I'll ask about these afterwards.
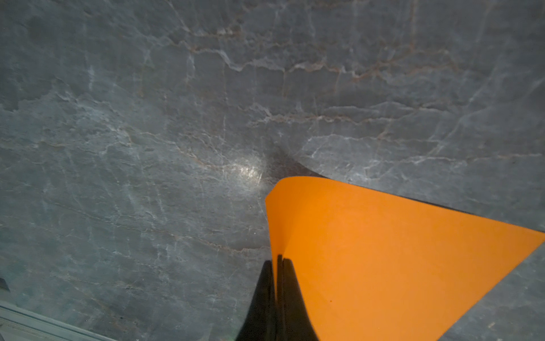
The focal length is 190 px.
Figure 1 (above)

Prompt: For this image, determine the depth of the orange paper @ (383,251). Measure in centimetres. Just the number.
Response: 12.4

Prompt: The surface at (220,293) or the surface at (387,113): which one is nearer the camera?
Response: surface at (387,113)

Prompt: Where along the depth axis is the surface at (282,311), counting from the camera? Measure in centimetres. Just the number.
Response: 6.5

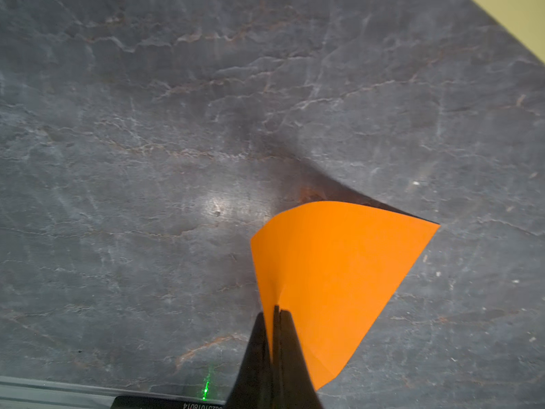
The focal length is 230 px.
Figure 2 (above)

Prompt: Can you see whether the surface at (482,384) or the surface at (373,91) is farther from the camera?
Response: surface at (482,384)

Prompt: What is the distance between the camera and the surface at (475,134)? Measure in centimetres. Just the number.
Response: 14.3

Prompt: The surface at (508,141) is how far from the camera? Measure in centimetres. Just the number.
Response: 14.5

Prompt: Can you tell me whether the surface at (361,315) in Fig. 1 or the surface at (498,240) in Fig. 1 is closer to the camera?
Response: surface at (498,240) in Fig. 1

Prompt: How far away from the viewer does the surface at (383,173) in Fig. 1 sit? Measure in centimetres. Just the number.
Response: 10.1

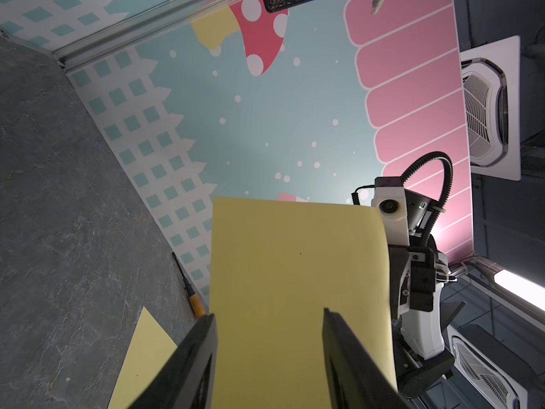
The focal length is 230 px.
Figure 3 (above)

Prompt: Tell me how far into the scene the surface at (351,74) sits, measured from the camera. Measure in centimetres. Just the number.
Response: 61.0

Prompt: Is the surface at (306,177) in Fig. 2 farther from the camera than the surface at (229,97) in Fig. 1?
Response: Yes.

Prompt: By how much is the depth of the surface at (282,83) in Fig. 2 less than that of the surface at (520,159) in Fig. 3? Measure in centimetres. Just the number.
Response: 156.5

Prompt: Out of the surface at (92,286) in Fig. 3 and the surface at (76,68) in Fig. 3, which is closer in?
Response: surface at (92,286) in Fig. 3

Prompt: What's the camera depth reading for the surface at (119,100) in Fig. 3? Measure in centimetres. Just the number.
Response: 51.9

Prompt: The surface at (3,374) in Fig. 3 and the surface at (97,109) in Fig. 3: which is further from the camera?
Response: surface at (97,109) in Fig. 3

